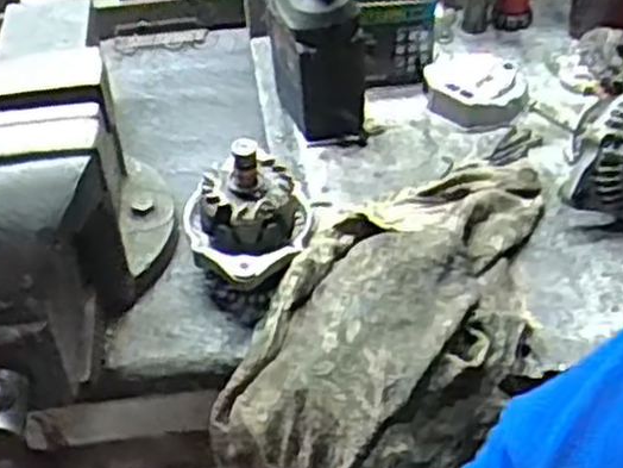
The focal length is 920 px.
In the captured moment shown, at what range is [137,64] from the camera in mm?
1228

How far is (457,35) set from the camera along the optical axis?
119.5cm

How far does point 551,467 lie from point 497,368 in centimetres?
37.5

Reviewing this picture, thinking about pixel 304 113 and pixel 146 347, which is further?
pixel 304 113

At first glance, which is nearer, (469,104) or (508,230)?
(508,230)

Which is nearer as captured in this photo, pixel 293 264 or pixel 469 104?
pixel 293 264

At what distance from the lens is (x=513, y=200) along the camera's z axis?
2.996ft

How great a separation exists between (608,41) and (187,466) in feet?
2.395

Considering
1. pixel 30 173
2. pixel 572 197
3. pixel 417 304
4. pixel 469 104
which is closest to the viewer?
pixel 30 173

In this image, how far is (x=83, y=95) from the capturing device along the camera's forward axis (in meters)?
0.685

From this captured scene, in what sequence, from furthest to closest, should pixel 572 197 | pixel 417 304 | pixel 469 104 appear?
pixel 469 104, pixel 572 197, pixel 417 304

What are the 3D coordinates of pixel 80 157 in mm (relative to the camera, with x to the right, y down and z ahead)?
(-165, -54, 647)

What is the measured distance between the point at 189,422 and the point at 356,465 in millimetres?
223

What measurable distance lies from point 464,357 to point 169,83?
596 millimetres

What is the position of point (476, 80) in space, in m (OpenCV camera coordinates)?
(0.183, -0.171, 1.035)

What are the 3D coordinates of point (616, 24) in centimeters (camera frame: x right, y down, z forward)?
(35.5, -24.5, 109.4)

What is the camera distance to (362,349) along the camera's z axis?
2.484 feet

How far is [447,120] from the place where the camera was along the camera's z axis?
3.389 feet

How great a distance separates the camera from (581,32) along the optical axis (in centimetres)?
110.0

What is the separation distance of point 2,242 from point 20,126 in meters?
0.086

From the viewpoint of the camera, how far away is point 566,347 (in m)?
0.814

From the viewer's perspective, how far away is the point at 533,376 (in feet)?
2.617

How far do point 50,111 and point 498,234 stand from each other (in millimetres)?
442
